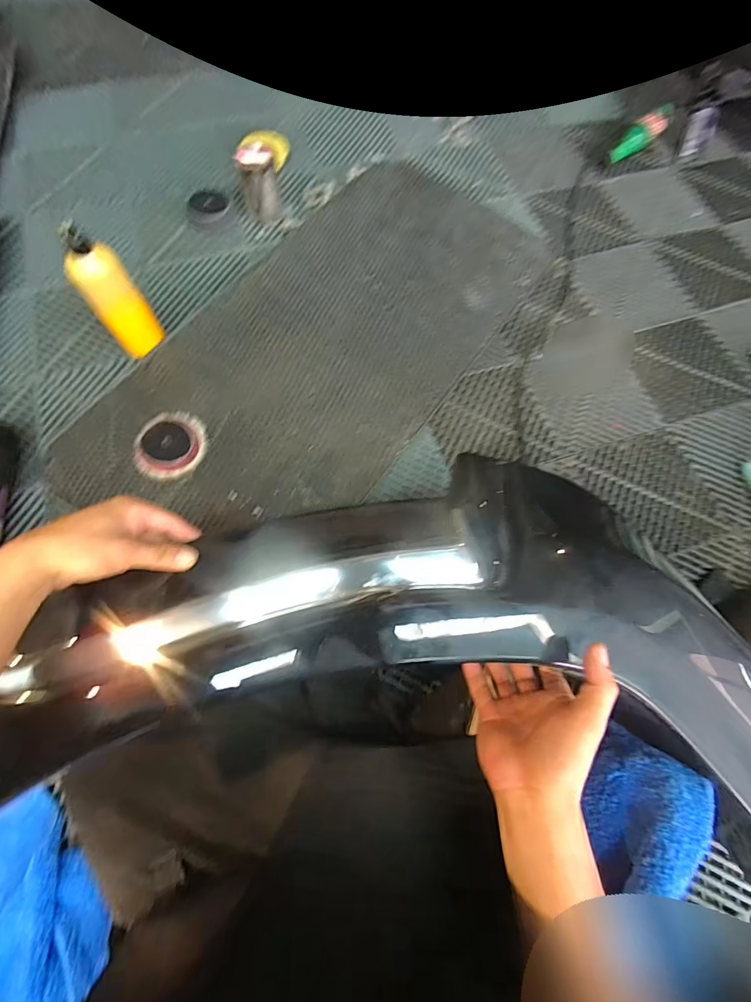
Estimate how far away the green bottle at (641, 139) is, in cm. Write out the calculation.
Endpoints: (608, 163), (673, 107)
True size ≈ 19.4 cm
Size in pixels = √((673 - 608)² + (163 - 107)²) = 86 px
Focal length ≈ 410 px
Depth = focal length · true size / size in pixels = 410 · 19.4 / 86 = 92.5 cm
